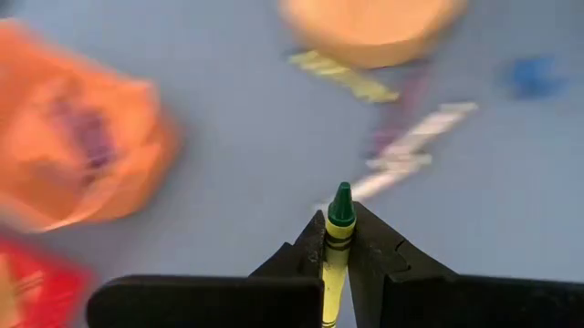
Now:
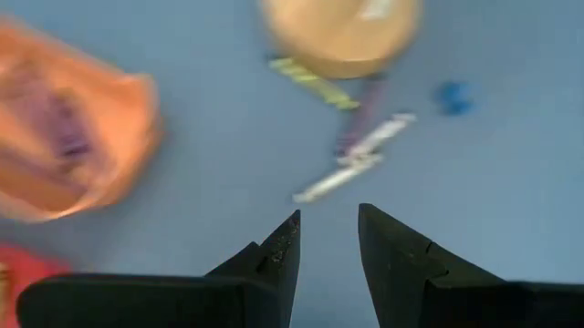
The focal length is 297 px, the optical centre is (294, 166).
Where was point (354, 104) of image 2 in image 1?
[392, 96]
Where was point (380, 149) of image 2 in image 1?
[428, 148]
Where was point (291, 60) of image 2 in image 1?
[315, 53]
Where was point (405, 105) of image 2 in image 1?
[459, 92]
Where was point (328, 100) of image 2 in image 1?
[358, 94]
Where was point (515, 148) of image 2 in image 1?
out of view
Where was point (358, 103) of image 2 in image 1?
[397, 94]
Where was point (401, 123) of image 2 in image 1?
[455, 115]
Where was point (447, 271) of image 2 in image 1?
on the gripper
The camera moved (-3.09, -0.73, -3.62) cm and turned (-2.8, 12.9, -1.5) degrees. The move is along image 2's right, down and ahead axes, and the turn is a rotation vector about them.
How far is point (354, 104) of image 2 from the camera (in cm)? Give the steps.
Match in image 1: (392, 96)
Lens distortion: small
With the camera's turn undone = (392, 96) rotated by (2.8, -12.9, 1.5) degrees = (324, 86)
Shift in x = 324 - 354 = -30 px
Pixels from centre = 324 - 294 = 30 px
Depth = (focal length * move right - pixels from centre * move ahead) / shift = (297 * (-3.09) - 30 * (-3.62)) / (-30) = (-917.73 - (-108.6)) / (-30) = -809.13 / (-30) = 27.0 cm
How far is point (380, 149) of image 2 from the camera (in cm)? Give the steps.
Match in image 1: (428, 148)
Lens distortion: small
With the camera's turn undone = (428, 148) rotated by (2.8, -12.9, 1.5) degrees = (355, 138)
Shift in x = 355 - 380 = -25 px
Pixels from centre = 355 - 294 = 61 px
Depth = (focal length * move right - pixels from centre * move ahead) / shift = (297 * (-3.09) - 61 * (-3.62)) / (-25) = (-917.73 - (-220.82)) / (-25) = -696.91 / (-25) = 27.9 cm
